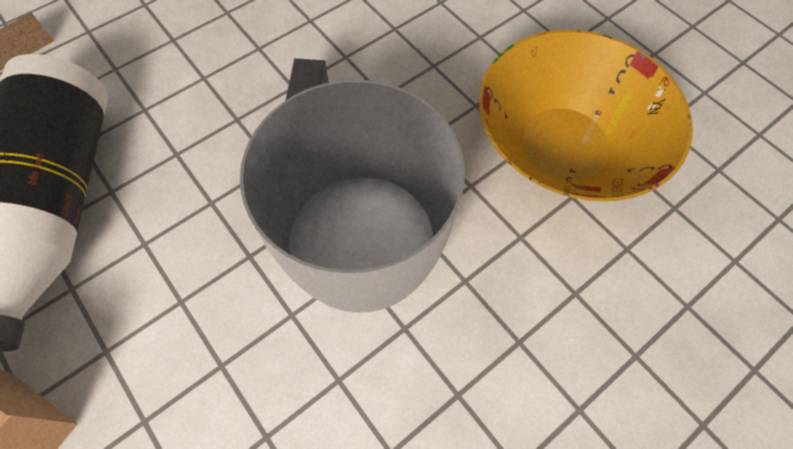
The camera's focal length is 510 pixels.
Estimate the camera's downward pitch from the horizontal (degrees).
65 degrees.
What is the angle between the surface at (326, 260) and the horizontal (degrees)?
0 degrees.
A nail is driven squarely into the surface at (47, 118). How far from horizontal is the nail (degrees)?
54 degrees.
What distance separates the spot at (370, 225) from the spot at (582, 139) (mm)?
158 mm.
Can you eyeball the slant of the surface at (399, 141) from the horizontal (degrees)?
86 degrees.
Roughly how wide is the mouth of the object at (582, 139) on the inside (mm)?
126 mm.
